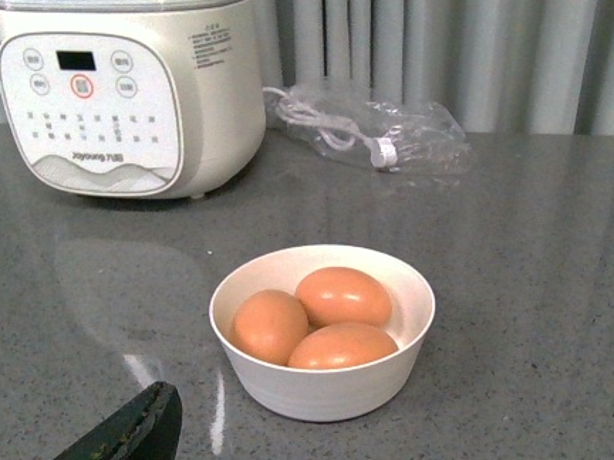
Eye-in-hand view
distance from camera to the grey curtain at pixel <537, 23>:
68.2 cm
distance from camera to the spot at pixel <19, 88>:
48.2 cm
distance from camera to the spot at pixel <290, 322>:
29.7 cm
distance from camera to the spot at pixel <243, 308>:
31.1 cm
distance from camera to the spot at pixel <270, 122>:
74.4 cm
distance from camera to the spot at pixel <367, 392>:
26.8 cm
